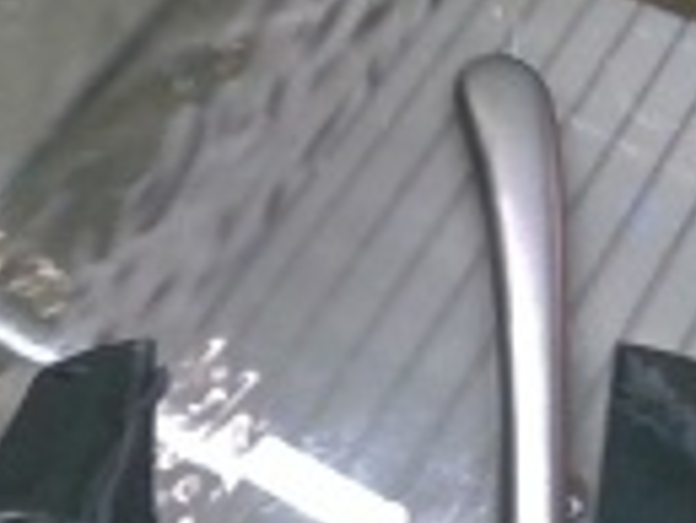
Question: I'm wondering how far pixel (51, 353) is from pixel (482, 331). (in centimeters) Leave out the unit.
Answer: 8.2

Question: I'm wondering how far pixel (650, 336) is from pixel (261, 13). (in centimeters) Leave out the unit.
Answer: 9.1

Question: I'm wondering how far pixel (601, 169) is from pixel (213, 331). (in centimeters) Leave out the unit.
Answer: 8.3

